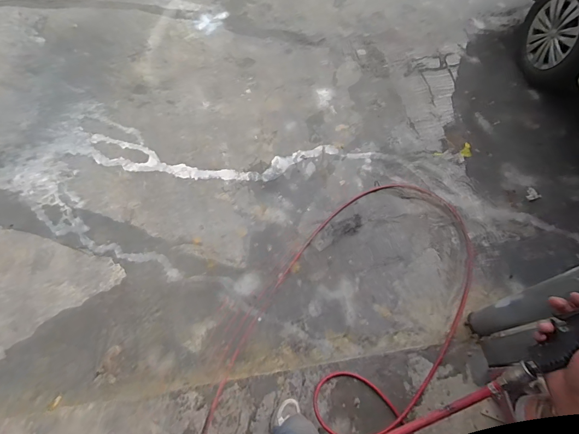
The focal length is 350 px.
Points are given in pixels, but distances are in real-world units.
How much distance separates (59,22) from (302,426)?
270.0 centimetres

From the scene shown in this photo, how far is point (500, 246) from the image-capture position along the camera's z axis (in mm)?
1663

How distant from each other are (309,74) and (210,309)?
153.4 cm

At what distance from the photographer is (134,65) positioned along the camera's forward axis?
84.07 inches

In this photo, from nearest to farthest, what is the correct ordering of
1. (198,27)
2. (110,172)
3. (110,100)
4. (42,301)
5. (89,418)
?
(89,418)
(42,301)
(110,172)
(110,100)
(198,27)

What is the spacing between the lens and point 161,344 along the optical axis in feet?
4.805

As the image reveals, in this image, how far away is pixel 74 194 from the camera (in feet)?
5.959

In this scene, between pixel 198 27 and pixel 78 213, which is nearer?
pixel 78 213

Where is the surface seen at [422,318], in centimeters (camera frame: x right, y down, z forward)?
(59.9, 45.4, 153.7)

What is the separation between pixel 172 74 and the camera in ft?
6.997

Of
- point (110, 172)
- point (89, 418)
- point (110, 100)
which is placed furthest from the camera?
point (110, 100)

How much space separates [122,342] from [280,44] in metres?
1.891

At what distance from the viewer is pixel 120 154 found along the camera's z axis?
75.15 inches

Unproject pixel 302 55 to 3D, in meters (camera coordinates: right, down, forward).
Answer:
(0.082, -1.020, 2.184)

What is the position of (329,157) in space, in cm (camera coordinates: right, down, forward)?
(22.2, -32.7, 190.3)

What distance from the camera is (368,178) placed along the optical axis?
71.40 inches

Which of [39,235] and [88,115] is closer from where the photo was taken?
[39,235]

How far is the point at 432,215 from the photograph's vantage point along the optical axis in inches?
68.61

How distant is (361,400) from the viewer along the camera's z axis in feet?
4.502

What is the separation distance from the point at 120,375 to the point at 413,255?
1412mm

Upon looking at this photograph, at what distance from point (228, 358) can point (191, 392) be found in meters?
0.190

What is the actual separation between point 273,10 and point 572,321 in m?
2.481
